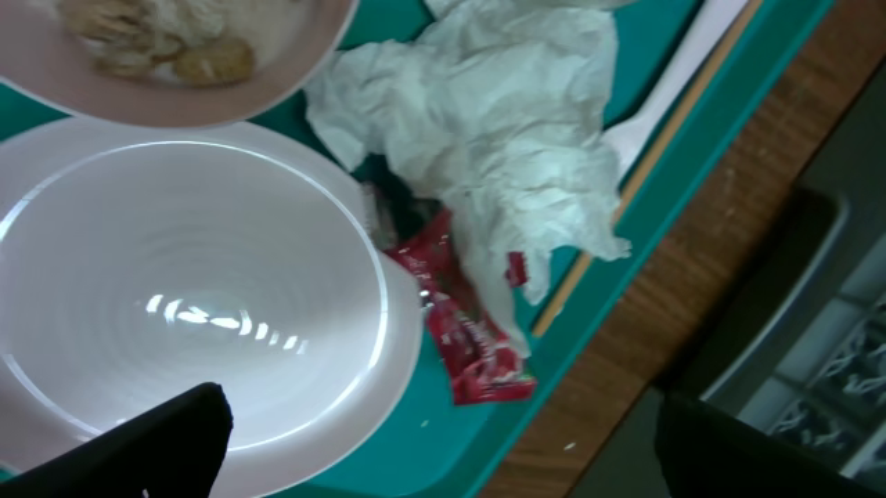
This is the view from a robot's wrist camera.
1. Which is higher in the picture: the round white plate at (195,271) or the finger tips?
The round white plate at (195,271)
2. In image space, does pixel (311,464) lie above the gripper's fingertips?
Nope
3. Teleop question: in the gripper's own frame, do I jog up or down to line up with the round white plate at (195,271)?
down
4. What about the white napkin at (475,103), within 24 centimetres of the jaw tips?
Yep
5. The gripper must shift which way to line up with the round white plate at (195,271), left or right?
left
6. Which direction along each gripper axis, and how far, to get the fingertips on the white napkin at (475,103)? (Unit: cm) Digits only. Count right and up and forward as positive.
[1.2, 4.8, 10.3]
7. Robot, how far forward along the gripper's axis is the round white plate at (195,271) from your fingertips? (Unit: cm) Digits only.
9.8
